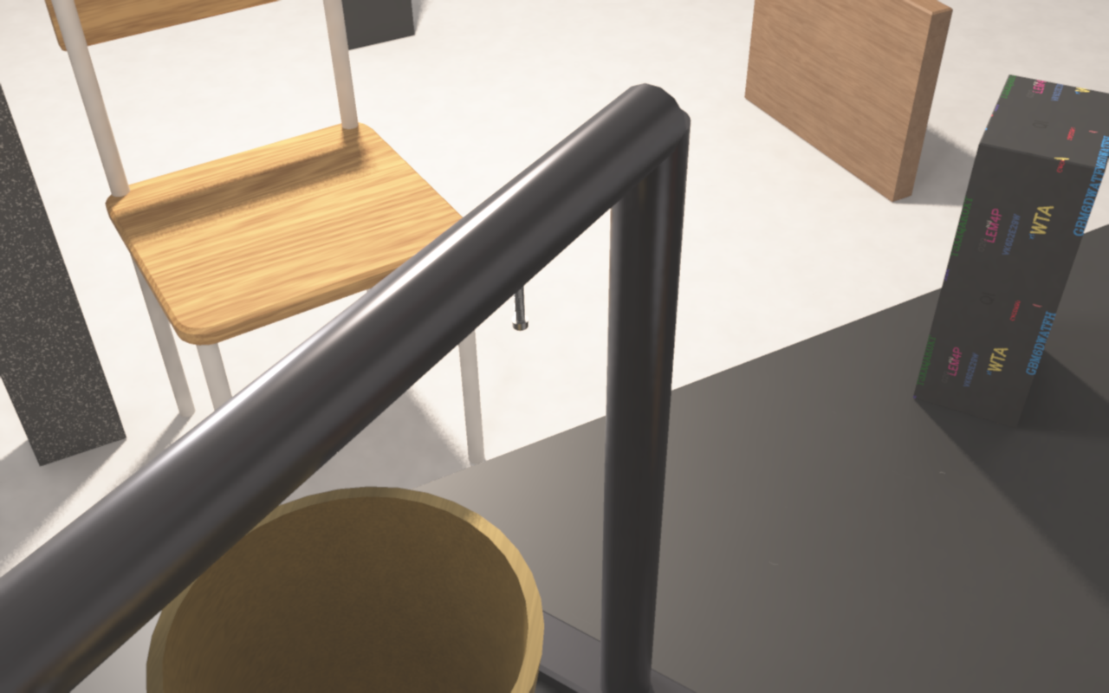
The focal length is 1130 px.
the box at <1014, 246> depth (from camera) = 0.60 metres
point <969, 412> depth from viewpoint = 0.68 metres
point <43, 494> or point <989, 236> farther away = Point <43, 494>
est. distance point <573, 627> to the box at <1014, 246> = 0.31 metres
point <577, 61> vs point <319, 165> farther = Point <577, 61>
